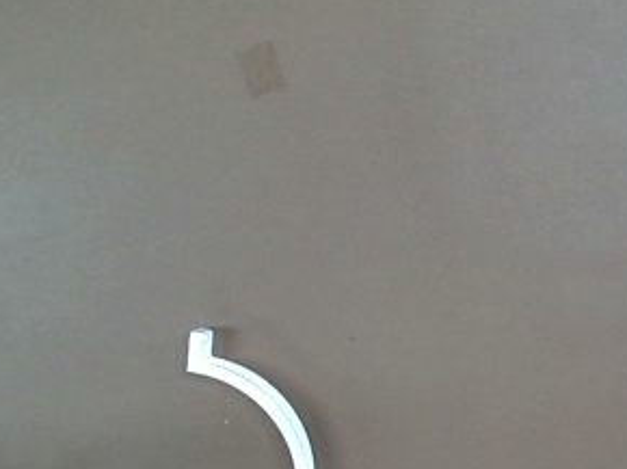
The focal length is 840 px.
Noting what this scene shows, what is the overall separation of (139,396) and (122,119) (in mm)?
174

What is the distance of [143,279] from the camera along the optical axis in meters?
0.555

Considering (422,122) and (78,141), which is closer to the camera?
(422,122)

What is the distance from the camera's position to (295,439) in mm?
530

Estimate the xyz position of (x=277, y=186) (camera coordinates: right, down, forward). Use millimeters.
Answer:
(-20, -28, 539)

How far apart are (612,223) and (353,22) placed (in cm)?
20.0

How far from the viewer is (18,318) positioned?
56.9cm

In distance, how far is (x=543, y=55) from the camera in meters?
0.509

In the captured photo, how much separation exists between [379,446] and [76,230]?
23.4cm

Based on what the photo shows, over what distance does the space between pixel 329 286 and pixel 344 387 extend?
0.066m

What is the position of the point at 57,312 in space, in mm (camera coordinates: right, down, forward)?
(-161, 51, 565)

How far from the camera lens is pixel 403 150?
0.525m

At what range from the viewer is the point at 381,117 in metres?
0.527

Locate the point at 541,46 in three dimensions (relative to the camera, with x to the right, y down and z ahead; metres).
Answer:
(0.138, -0.114, 0.509)

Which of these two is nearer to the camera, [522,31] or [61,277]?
[522,31]

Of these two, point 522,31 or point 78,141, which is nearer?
point 522,31

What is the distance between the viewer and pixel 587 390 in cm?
50.7

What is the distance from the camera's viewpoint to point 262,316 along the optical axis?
0.542 metres

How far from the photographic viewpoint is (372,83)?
0.527 m

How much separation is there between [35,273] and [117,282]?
53 millimetres

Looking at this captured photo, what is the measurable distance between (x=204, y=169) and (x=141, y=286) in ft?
0.276
